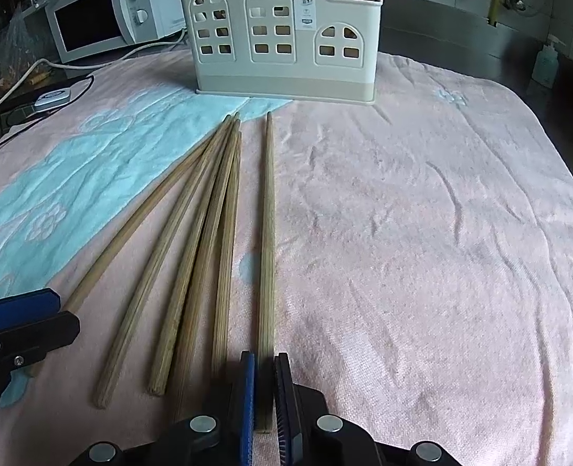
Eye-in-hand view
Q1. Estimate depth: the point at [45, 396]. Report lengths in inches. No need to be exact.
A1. 4 inches

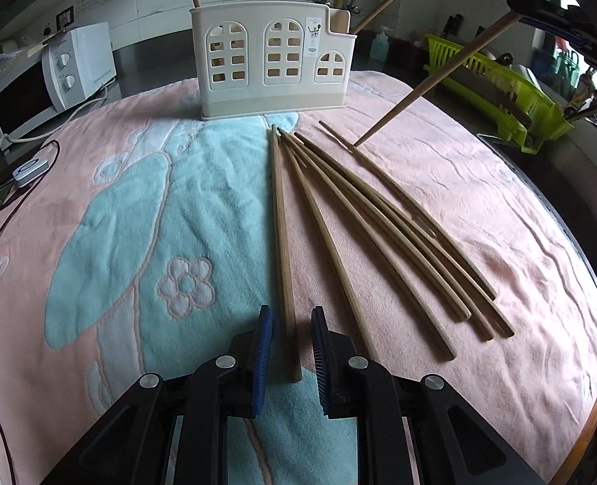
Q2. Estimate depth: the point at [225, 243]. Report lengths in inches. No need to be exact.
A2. 6 inches

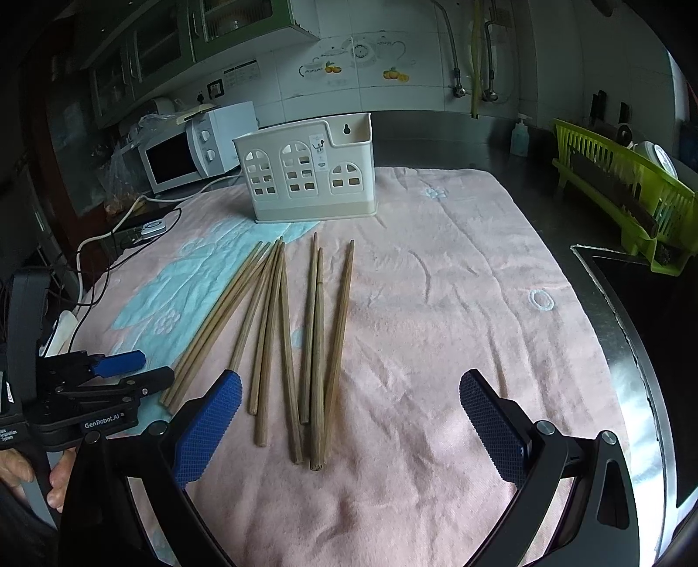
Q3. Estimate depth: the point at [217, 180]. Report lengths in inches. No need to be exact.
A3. 27 inches

